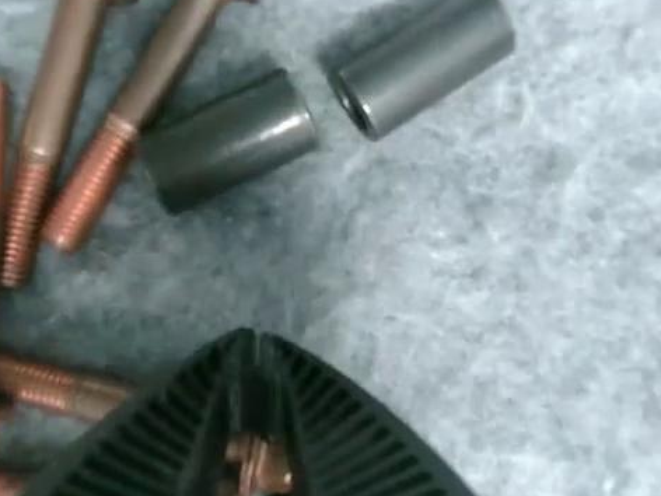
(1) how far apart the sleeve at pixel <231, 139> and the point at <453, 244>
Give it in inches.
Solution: About 2.0 inches
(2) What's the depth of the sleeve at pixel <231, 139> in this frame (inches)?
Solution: About 4.7 inches
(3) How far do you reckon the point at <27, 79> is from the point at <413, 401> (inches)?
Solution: About 4.2 inches
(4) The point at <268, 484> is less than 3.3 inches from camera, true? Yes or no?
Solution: No
